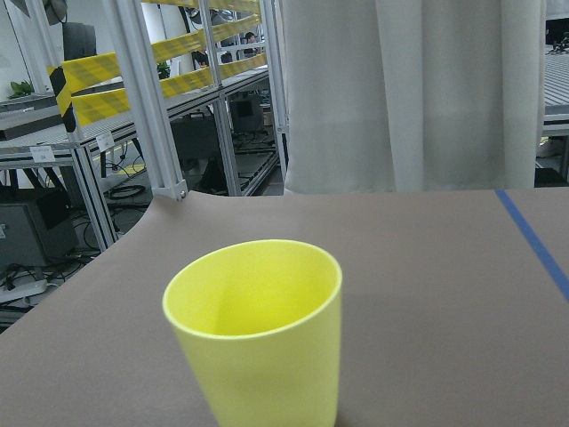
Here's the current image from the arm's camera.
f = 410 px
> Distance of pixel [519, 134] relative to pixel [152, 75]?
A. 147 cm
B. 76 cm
B
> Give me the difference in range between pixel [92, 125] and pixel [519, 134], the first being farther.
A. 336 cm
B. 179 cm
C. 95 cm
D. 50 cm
D
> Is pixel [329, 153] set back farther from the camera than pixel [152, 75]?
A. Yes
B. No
A
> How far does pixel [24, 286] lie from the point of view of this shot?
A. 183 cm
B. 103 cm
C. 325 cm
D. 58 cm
A
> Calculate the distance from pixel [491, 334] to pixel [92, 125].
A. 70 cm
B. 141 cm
B
